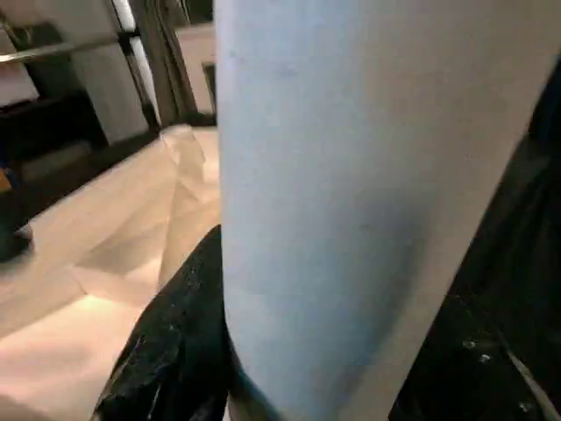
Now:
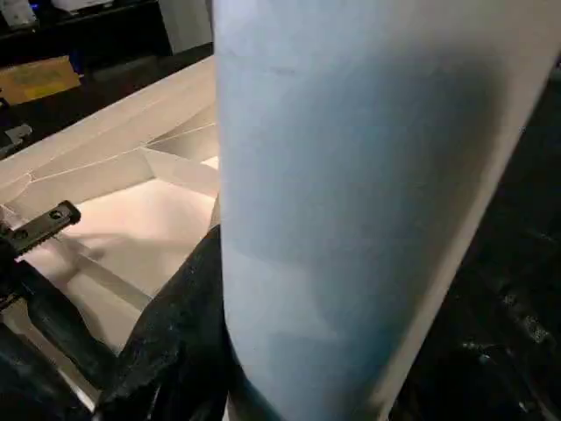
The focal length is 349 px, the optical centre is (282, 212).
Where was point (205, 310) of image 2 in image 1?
on the gripper
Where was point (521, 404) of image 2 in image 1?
on the gripper
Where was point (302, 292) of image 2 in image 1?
out of view
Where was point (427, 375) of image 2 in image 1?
on the gripper
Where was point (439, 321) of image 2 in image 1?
on the gripper
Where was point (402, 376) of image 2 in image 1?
on the gripper
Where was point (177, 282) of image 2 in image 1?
on the gripper
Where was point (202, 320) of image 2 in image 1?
on the gripper
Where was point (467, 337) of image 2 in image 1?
on the gripper
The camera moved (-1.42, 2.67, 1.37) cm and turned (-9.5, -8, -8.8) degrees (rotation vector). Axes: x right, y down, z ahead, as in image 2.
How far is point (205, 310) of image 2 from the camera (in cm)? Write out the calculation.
In image 1: it moves with the camera, so can't triangulate
Depth by eye ≈ 6.8 cm
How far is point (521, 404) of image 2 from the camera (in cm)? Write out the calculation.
In image 1: it moves with the camera, so can't triangulate
Depth by eye ≈ 5.5 cm
